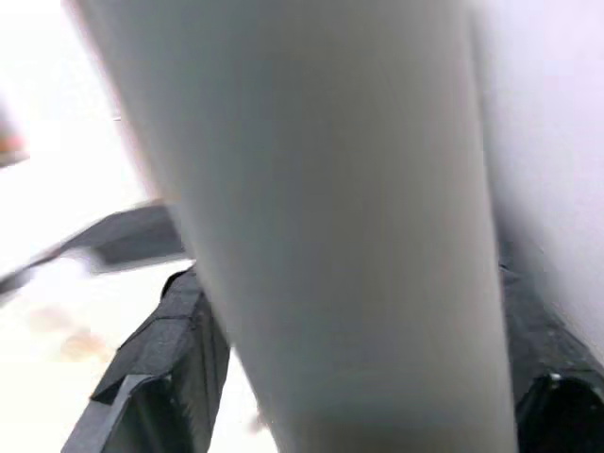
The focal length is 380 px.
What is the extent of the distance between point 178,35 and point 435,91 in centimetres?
2.8

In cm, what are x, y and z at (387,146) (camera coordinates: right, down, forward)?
(0.9, -0.8, 4.1)

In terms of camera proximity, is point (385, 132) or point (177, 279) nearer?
point (385, 132)

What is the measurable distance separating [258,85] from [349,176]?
0.014m

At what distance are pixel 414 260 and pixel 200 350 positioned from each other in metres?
0.042

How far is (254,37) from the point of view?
37 millimetres

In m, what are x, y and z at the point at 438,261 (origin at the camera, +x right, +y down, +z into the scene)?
(0.017, 0.005, 0.048)

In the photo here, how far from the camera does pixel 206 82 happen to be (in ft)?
0.130

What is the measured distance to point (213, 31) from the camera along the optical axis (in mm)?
37

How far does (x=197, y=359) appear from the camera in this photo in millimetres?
66

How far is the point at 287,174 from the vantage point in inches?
1.67

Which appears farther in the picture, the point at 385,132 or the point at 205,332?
the point at 205,332

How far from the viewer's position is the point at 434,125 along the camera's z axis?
4.2 centimetres

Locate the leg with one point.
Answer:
(331, 227)

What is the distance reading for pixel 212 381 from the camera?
0.073 metres

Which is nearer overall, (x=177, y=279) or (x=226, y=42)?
(x=226, y=42)

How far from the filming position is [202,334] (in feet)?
0.222
